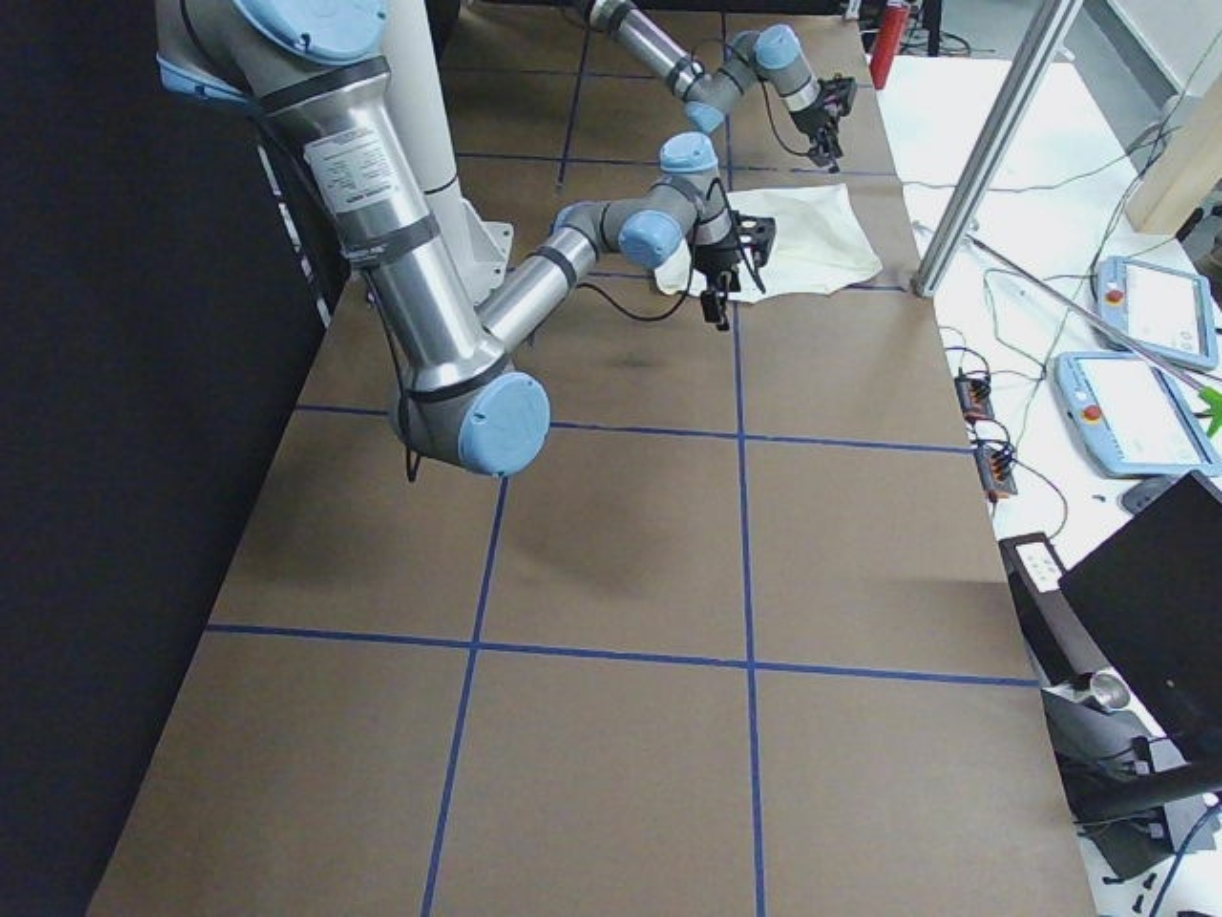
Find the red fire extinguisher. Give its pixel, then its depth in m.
(892, 33), 1.969 m
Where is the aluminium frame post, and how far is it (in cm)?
(984, 165), 119.0 cm
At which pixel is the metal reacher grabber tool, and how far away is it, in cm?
(1209, 409), 132.8 cm
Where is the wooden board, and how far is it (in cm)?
(1186, 176), 160.0 cm
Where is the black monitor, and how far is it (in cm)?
(1154, 589), 86.0 cm
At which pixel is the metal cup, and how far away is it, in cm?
(1112, 690), 106.3 cm
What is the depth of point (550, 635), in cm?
102.9
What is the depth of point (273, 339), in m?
1.265
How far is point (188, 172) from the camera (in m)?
0.974
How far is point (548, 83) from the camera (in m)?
1.914
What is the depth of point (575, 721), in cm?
95.9
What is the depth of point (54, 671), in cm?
80.6
